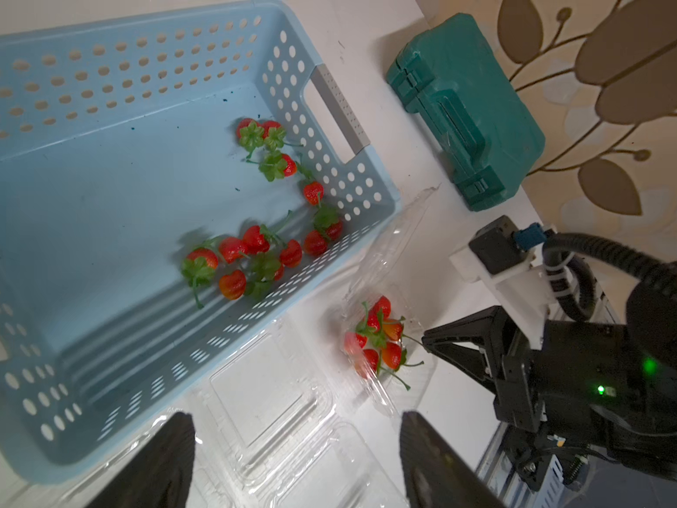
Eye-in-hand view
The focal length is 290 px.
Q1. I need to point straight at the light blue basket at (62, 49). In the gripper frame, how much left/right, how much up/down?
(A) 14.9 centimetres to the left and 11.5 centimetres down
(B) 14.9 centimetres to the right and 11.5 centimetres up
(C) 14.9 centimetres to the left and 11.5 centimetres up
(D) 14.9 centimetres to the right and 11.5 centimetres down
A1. C

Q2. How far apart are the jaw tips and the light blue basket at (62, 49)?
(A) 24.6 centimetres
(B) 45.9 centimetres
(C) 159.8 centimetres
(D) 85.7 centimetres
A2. A

